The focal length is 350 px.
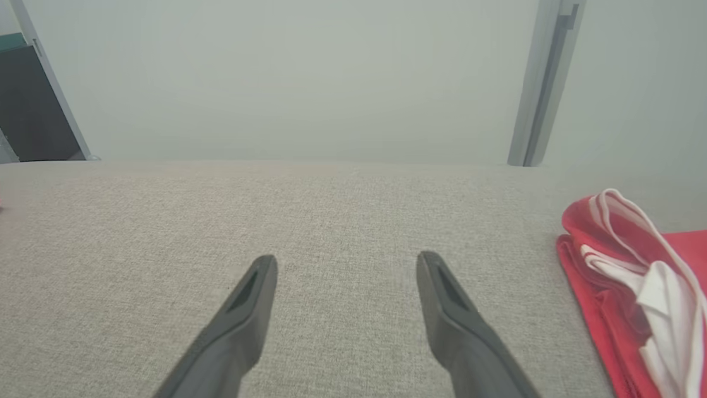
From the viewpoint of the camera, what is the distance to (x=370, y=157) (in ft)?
2.343

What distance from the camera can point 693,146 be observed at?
61.2 cm

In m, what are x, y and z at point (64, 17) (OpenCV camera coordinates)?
(-0.533, -0.335, 0.609)

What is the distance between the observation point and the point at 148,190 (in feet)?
1.163

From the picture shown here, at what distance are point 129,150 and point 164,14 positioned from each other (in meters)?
0.317

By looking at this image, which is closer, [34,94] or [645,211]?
[645,211]

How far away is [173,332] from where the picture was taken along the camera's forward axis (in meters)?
0.193

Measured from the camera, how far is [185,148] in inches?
29.22

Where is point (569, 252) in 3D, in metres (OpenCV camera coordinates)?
(0.144, 0.036, 0.236)

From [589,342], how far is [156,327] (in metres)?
0.242

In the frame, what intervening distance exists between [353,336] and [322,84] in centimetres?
54.0

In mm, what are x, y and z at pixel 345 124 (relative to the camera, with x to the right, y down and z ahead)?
(-16, -145, 682)

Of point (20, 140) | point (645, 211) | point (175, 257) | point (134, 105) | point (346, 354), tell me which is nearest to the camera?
point (346, 354)

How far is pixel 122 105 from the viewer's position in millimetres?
697

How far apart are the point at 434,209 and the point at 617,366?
0.529 ft

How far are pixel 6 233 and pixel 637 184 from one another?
601mm

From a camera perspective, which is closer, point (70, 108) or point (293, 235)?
point (293, 235)

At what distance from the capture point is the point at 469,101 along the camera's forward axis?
0.637 m

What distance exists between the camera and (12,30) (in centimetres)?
114.4

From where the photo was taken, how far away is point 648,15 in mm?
528

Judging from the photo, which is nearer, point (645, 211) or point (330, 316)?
point (330, 316)

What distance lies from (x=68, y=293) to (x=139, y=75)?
0.579m

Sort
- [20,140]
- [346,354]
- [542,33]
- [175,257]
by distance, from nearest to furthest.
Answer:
1. [346,354]
2. [175,257]
3. [542,33]
4. [20,140]
